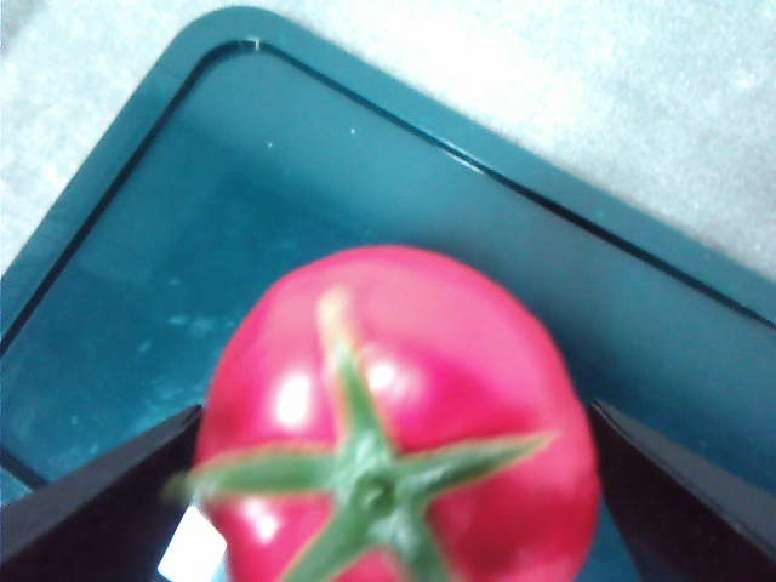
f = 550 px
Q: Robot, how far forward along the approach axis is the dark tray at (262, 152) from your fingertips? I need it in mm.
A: 61 mm
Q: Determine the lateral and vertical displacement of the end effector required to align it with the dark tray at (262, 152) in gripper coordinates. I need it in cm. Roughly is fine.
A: left 4 cm and up 5 cm
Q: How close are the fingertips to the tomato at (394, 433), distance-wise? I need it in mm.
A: 44 mm
